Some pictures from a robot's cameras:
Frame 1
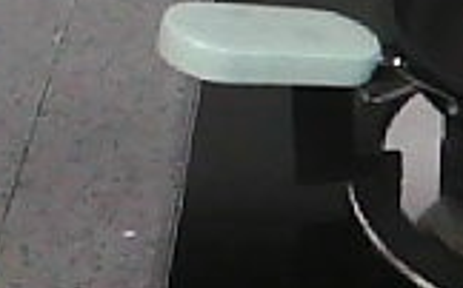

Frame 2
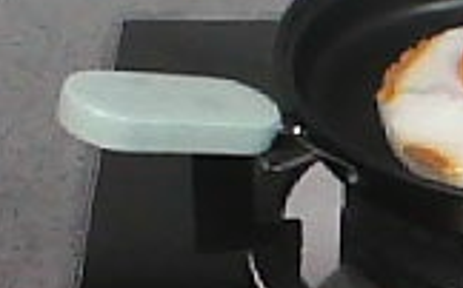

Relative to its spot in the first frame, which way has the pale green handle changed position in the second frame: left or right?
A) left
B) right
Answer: A
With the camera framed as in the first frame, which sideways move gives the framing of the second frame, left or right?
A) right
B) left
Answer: A
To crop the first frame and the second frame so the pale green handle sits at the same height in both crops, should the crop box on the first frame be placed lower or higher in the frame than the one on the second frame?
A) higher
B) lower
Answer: A
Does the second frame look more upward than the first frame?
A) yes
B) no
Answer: A
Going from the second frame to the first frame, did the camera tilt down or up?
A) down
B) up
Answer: A
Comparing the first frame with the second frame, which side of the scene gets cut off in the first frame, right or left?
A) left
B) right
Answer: B
